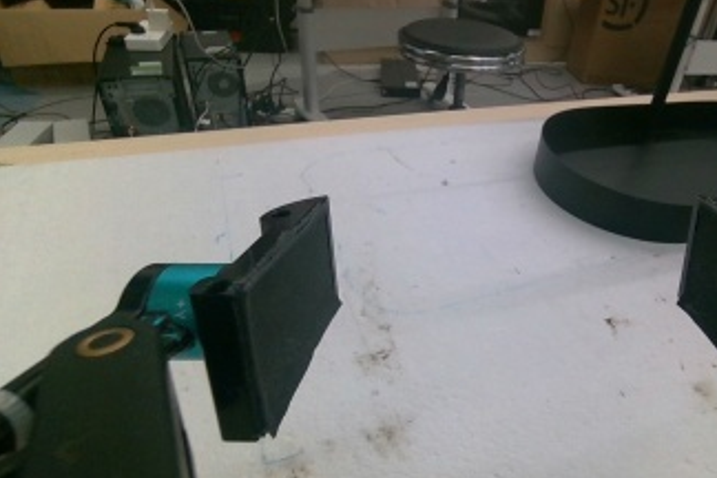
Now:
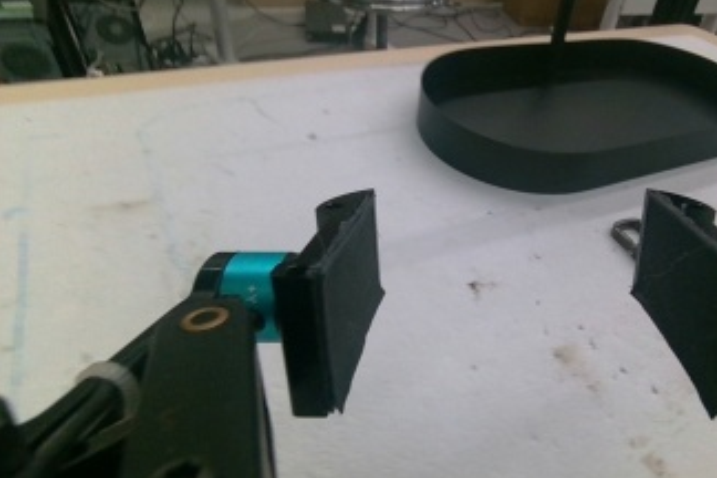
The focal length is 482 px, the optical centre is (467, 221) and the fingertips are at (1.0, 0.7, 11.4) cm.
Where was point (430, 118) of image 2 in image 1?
[551, 168]
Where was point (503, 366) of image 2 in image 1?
[648, 395]
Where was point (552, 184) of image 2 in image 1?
[665, 234]
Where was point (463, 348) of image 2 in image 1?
[610, 376]
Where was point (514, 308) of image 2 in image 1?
[650, 344]
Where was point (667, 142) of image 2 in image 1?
out of view
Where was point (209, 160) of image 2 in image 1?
[362, 200]
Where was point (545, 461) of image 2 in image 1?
out of view
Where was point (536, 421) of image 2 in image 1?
[687, 447]
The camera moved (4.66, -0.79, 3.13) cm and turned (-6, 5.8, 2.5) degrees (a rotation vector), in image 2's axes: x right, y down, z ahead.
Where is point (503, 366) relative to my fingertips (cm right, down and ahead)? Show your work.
Match in image 1: (648, 395)
Lens distortion: small
With the camera's turn undone = (648, 395) rotated by (6, -5.8, -2.5) degrees = (596, 329)
Shift in x = 596 - 503 = 93 px
Pixels from centre = 596 - 467 = 129 px
Depth = (focal length * move right - pixels from centre * move ahead) / shift = (482 * 4.66 - 129 * 3.13) / 93 = (2246.12 - 403.77) / 93 = 1842.35 / 93 = 19.8 cm
Right of the camera = (x - centre x) * depth / focal length = (503 - 467) * 19.8 / 482 = 1.5 cm
Down from the camera = (y - centre y) * depth / focal length = (366 - 221) * 19.8 / 482 = 6.0 cm
From the fingertips = (right, down, depth) - fingertips = (1.5, 6.0, 19.8) - (1.0, 0.7, 11.4) = (0.5, 5.3, 8.4) cm
If I closed now, would that point be between the fingertips? no
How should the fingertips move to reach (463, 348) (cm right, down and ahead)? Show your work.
Match in image 1: (610, 376)
Lens distortion: small
With the camera's turn undone = (610, 376) rotated by (6, -5.8, -2.5) degrees = (560, 314)
Shift in x = 560 - 463 = 97 px
Pixels from centre = 560 - 467 = 93 px
Depth = (focal length * move right - pixels from centre * move ahead) / shift = (482 * 4.66 - 93 * 3.13) / 97 = (2246.12 - 291.09) / 97 = 1955.03 / 97 = 20.2 cm
Right of the camera = (x - centre x) * depth / focal length = (463 - 467) * 20.2 / 482 = -0.2 cm
Down from the camera = (y - centre y) * depth / focal length = (348 - 221) * 20.2 / 482 = 5.3 cm
From the fingertips = (right, down, depth) - fingertips = (-0.2, 5.3, 20.2) - (1.0, 0.7, 11.4) = (-1.2, 4.6, 8.8) cm
If I closed now, would that point be between the fingertips? no
